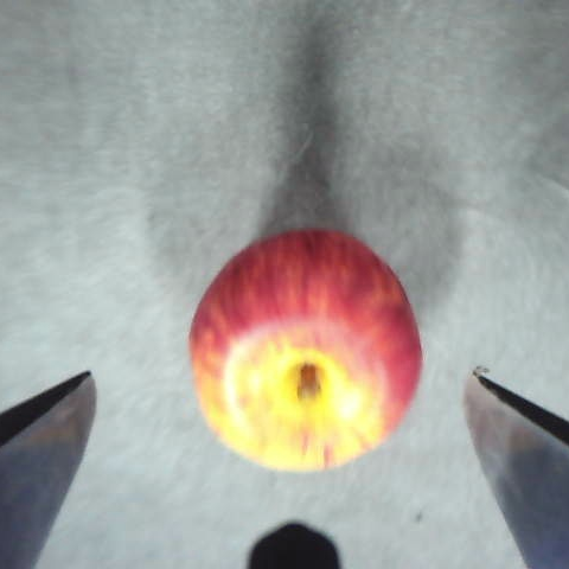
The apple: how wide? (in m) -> 0.069
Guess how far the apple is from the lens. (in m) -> 0.151
